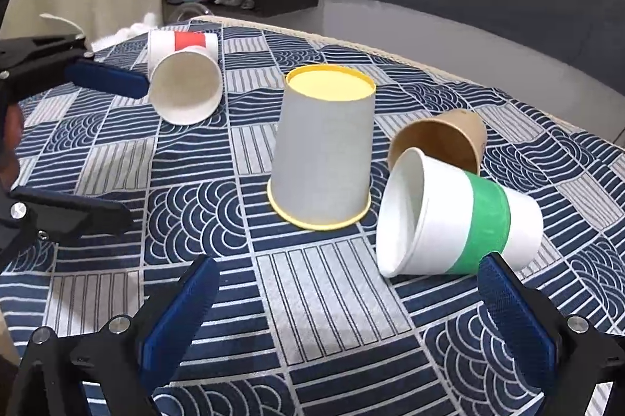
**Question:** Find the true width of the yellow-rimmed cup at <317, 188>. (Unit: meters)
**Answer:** It's about 0.058 m across.

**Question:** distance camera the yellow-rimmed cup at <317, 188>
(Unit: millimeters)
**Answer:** 194 mm.

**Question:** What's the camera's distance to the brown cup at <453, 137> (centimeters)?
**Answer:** It's about 21.9 cm away.

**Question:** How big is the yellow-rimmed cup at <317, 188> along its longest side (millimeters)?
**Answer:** Probably 108 mm.

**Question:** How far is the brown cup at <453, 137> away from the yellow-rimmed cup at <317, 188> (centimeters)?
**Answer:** Around 10.3 cm, point to point.

